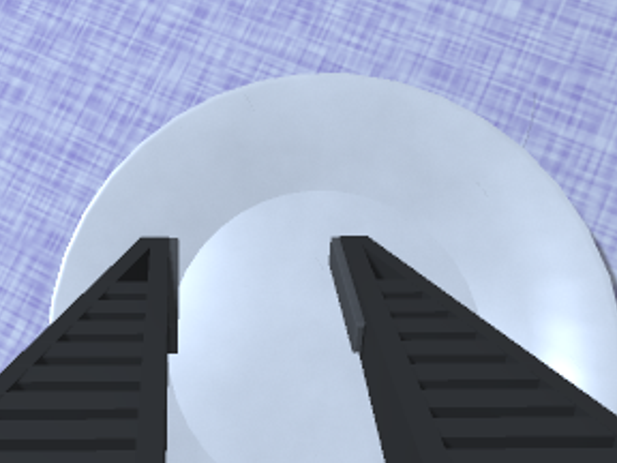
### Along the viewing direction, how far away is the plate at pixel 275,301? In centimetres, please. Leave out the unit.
42.1

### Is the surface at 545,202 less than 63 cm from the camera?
Yes

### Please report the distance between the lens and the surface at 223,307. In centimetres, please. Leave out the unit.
42.1

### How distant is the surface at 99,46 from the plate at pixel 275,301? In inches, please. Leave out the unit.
6.5

